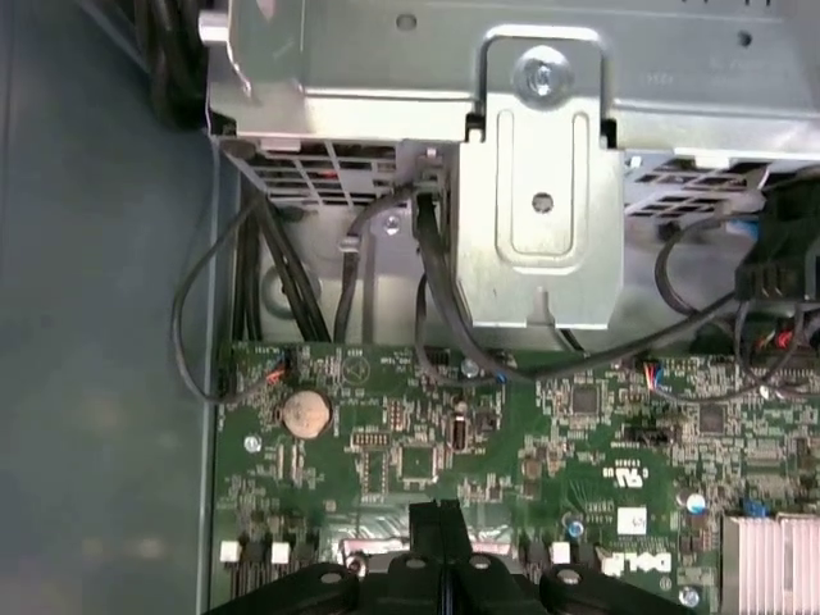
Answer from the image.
Question: For someone behind the camera facing the same way, is the metal socket bracket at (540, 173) on their left-hand side?
Answer: no

Question: If the metal socket bracket must leave the photo by the nearest side, which way does it travel, left or right?
Answer: right

